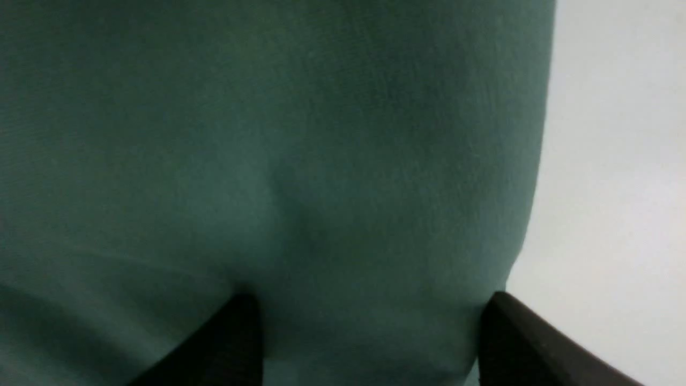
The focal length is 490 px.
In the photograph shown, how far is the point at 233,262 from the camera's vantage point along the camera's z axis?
0.114 meters

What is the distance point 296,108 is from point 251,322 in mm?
47

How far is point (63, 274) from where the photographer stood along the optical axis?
120 millimetres

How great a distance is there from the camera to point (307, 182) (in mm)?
102

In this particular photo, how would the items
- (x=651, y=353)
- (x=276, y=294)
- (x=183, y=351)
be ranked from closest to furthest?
(x=183, y=351) < (x=276, y=294) < (x=651, y=353)

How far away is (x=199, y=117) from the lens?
96mm

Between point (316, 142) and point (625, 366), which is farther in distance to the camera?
point (625, 366)

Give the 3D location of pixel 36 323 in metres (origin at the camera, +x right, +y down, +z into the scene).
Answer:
(-0.083, 0.032, 0.128)

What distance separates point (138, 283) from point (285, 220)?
4.5 cm

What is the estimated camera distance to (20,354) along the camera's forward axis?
0.431ft

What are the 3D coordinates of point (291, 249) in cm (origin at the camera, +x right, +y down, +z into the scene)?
(-1.4, 1.1, 11.0)

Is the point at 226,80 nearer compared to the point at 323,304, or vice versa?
the point at 226,80

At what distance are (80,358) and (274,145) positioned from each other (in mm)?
89

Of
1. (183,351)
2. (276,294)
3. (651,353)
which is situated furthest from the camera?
(651,353)

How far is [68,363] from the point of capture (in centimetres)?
13.6

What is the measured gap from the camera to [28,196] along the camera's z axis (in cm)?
10.6

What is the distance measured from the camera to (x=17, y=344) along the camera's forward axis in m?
0.130

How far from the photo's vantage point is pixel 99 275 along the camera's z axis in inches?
4.74

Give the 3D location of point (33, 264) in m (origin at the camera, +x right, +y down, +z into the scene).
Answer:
(-0.077, 0.015, 0.117)

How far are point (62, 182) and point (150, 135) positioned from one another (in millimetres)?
24

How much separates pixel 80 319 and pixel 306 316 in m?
0.062

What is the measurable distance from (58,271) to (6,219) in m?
0.017
